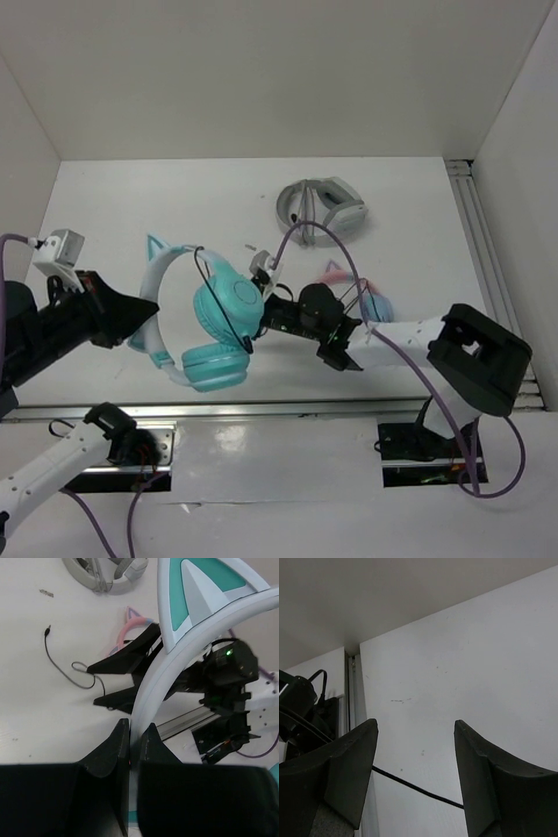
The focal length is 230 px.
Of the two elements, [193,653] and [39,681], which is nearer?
[193,653]

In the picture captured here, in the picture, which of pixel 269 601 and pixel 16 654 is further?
pixel 16 654

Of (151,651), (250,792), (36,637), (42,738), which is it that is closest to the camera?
(250,792)

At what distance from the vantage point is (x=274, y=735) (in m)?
0.882

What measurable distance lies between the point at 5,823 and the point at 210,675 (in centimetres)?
33.3

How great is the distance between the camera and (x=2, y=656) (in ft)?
1.470

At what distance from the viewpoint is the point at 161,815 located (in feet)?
0.100

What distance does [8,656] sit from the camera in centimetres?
45.4

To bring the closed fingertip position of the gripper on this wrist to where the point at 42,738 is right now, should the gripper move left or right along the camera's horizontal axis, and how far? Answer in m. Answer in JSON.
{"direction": "left", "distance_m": 0.187}

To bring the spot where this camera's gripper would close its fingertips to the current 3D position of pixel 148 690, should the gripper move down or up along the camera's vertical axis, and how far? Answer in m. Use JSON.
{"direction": "up", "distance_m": 0.021}

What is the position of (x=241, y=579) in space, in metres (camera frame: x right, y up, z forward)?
(0.045, 0.052, 0.098)

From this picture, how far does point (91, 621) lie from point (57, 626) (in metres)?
0.089

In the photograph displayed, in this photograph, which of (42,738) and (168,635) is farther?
(42,738)

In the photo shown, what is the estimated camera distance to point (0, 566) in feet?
1.609

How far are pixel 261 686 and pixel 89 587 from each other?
0.477m

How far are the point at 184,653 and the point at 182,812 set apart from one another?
85 millimetres

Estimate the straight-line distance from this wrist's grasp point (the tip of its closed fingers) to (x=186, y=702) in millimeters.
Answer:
546

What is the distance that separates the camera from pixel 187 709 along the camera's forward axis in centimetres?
67.3

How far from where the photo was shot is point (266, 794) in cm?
3.2

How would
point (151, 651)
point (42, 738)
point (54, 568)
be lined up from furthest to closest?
point (54, 568) → point (42, 738) → point (151, 651)

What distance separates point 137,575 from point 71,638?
25.8 centimetres

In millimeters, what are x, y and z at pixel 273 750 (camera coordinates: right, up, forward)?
(523, -208, 864)

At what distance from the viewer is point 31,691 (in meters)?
0.460

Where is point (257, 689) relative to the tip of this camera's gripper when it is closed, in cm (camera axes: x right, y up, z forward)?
(19.8, 3.1, 22.5)

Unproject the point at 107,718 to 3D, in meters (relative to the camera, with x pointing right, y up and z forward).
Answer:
(-0.074, -0.049, 0.530)

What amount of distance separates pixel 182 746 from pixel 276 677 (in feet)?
1.054

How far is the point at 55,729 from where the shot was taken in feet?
1.527
